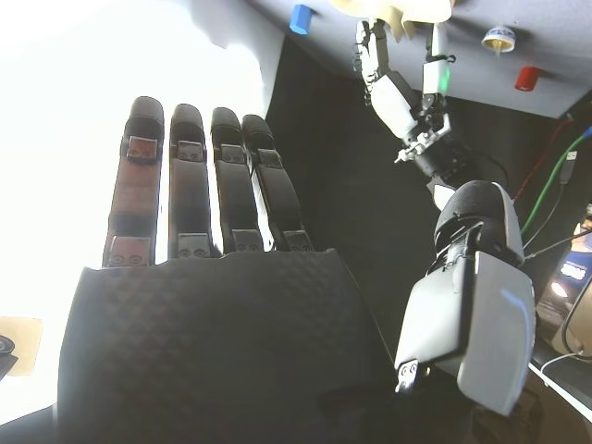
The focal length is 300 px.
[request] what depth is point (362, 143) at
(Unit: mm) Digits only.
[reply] 815
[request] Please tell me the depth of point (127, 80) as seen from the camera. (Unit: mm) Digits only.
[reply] 421
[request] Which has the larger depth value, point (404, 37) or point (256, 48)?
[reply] point (256, 48)
